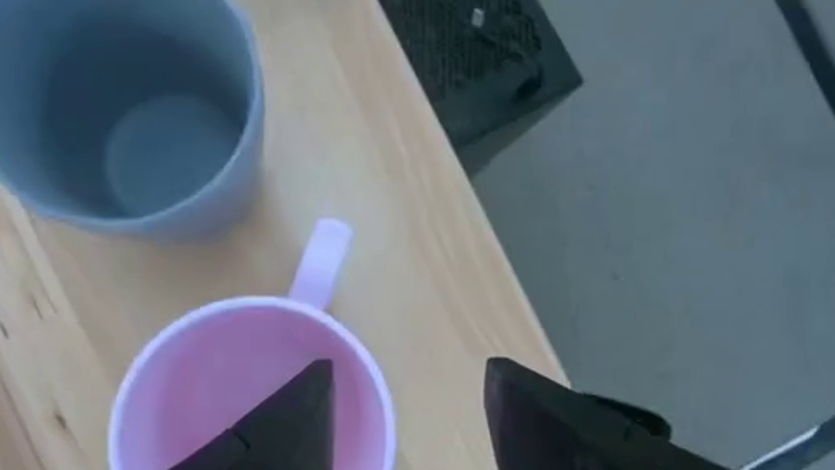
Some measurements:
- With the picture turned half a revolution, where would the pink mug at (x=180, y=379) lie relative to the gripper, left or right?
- right
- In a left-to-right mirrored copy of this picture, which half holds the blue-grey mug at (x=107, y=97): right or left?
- right
